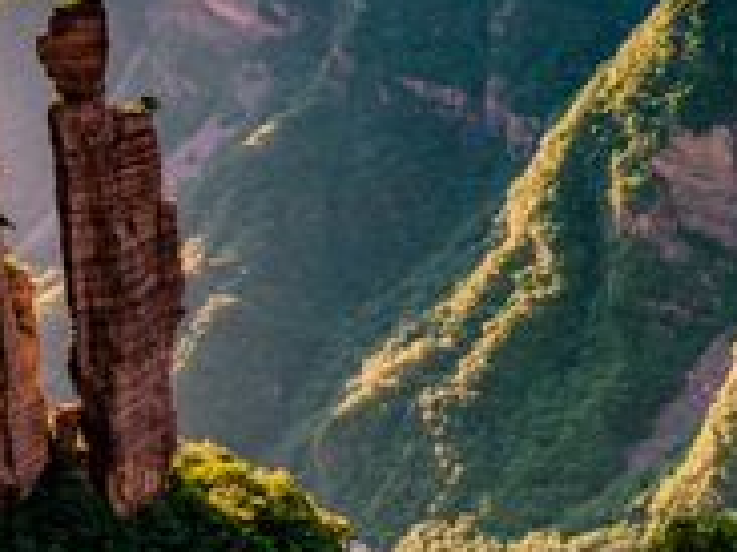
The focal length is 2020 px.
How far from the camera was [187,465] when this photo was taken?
43219 millimetres

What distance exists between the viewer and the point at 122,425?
38000 millimetres

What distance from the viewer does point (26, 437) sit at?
118 feet

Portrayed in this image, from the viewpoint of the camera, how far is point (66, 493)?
3668 cm

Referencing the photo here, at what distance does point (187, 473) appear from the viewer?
42.4m

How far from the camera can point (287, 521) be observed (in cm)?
4262

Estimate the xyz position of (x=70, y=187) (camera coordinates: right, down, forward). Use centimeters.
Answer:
(-540, -159, 3665)

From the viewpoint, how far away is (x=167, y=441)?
130 ft

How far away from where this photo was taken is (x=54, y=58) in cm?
3505

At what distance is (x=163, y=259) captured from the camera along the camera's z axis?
38.7m
